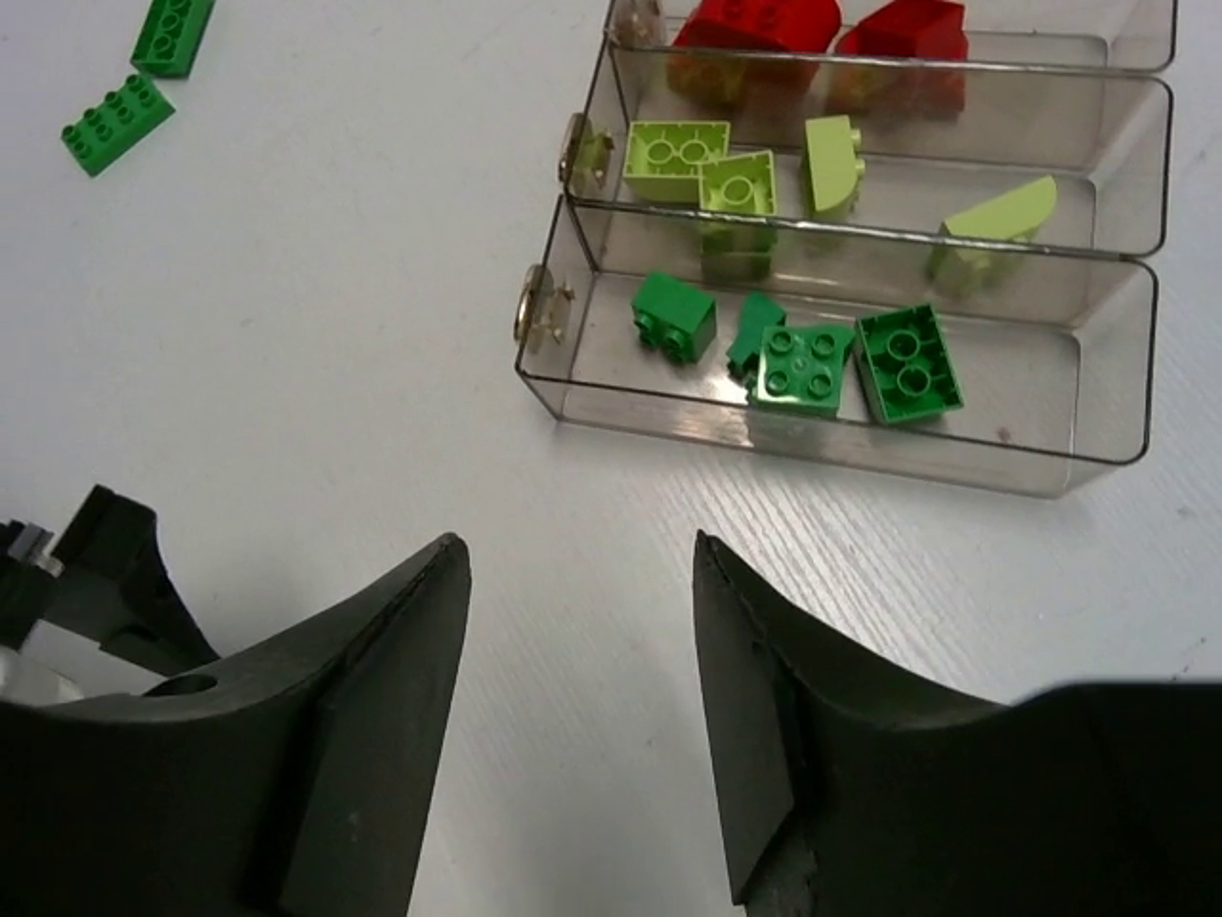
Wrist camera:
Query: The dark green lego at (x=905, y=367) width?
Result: 3.6 centimeters
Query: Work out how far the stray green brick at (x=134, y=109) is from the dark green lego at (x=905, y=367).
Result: 45.9 centimeters
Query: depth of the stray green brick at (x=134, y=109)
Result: 43.9 centimeters
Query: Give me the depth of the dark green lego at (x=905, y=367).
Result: 30.8 centimeters
